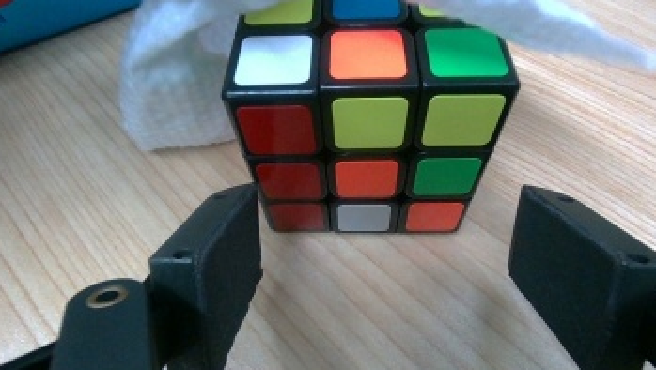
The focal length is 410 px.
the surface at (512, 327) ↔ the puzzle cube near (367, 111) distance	72 millimetres
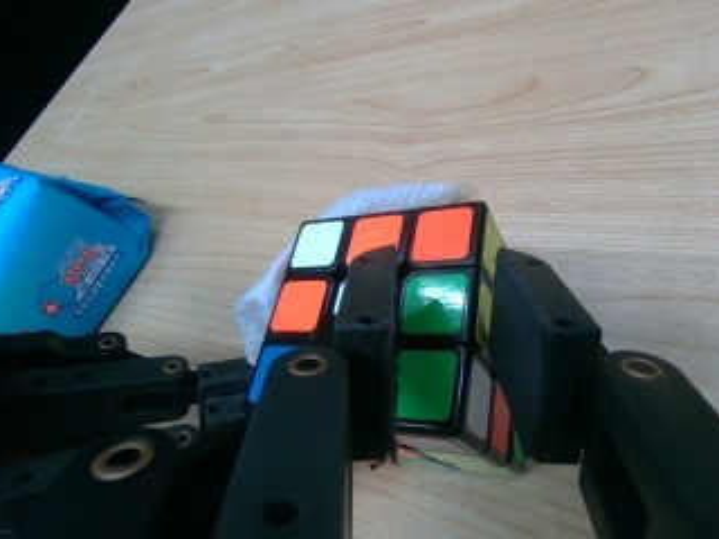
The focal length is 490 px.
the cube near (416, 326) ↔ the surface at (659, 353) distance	85 millimetres
